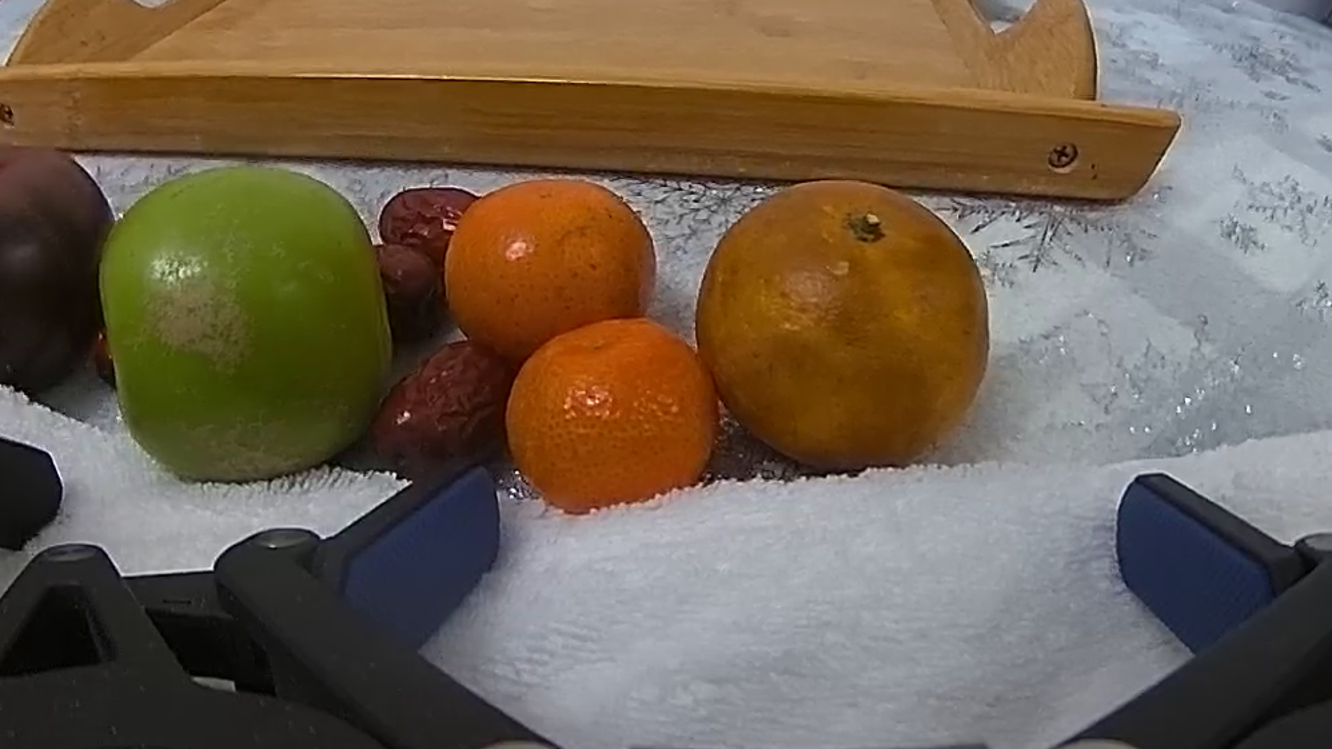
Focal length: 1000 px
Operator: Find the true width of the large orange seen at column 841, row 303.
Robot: Roughly 4.9 centimeters.
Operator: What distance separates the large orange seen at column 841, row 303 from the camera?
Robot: Roughly 15.6 centimeters.
